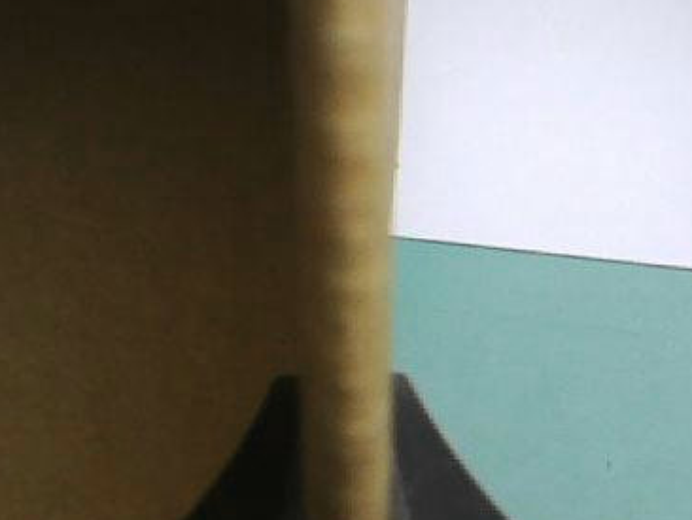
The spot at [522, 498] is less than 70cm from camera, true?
Yep.

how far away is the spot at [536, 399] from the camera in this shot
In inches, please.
20.8in from the camera.

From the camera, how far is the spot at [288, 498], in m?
I'd say 0.090m.

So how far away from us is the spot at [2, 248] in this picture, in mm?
I'd say 174mm.

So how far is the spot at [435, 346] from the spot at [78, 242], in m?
Close to 0.399m.

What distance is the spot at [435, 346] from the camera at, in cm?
Roughly 55.4cm from the viewpoint.

